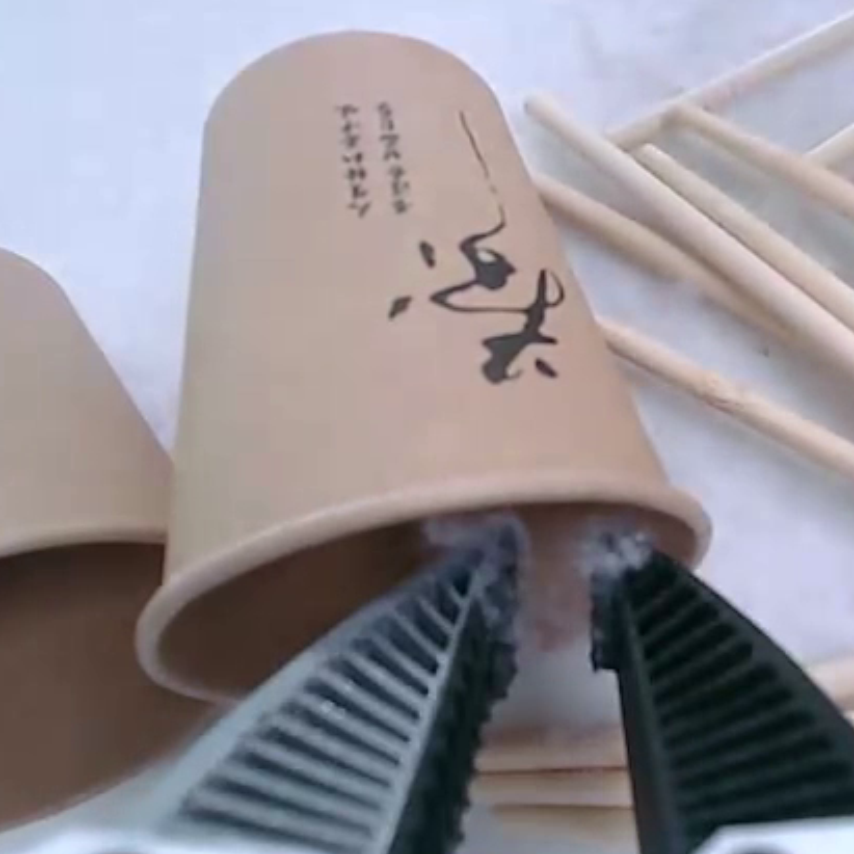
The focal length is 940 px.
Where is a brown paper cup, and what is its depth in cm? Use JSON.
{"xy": [36, 470], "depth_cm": 12.5}
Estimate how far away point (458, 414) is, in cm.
9.7
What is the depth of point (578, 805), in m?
0.139
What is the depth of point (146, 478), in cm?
13.9
